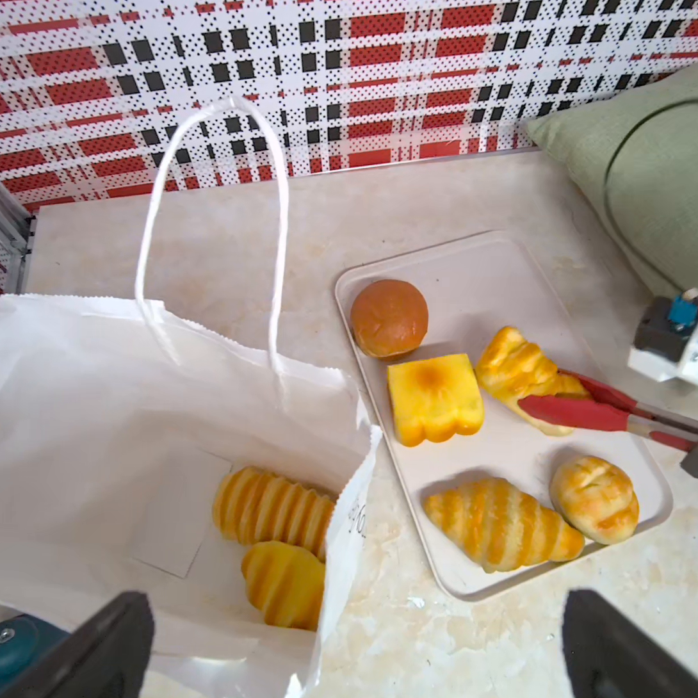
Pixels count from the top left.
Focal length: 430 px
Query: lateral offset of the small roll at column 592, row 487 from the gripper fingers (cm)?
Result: right: 22.8
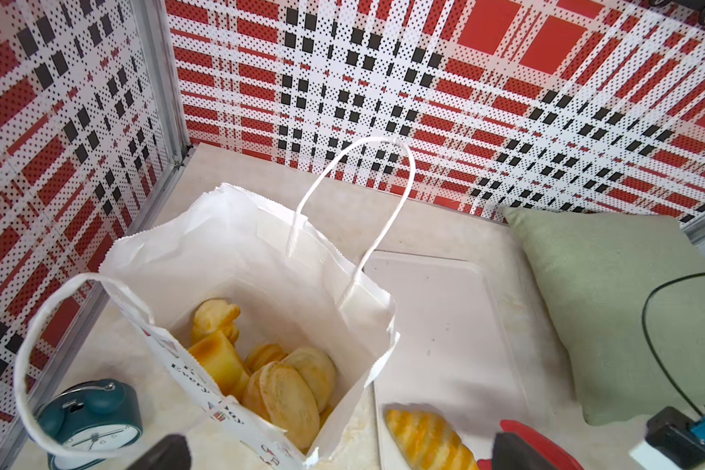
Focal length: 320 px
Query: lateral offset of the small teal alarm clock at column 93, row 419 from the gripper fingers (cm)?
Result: left: 25.6
